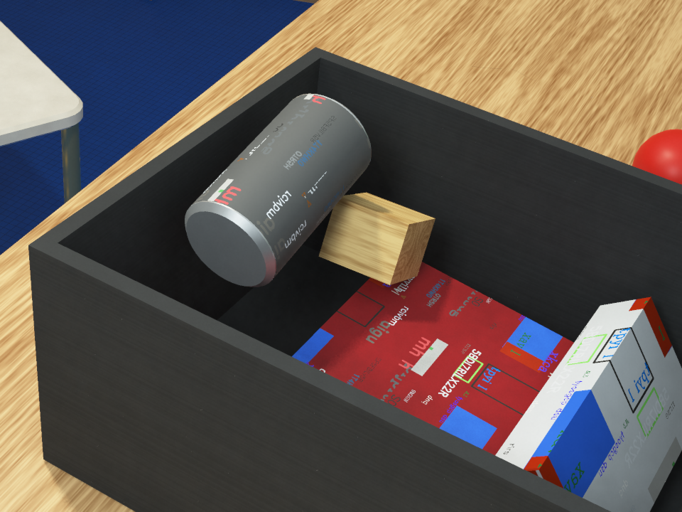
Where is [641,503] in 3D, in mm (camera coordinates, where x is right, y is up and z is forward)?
(184, -151, 748)

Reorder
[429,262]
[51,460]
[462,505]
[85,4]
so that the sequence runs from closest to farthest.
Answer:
[462,505]
[51,460]
[429,262]
[85,4]

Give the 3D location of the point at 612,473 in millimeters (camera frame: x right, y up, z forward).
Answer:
(161, -129, 728)

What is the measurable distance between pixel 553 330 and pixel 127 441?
330mm

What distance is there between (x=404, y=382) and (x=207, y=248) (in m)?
0.147

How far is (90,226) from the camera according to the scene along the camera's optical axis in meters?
0.696

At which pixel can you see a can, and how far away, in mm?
(278, 190), 727 mm

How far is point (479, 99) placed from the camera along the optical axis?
1194mm

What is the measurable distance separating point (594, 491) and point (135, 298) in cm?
28.7

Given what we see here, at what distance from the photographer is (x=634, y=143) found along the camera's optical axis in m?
1.157

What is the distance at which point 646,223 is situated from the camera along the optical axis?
800 mm

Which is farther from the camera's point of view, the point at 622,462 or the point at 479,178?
the point at 479,178

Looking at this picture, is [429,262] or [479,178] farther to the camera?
[429,262]

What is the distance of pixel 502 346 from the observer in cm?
80.1

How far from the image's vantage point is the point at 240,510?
689 mm

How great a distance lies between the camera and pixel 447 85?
1210 millimetres

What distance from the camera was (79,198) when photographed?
3.278 ft

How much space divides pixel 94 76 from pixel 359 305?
221.0cm
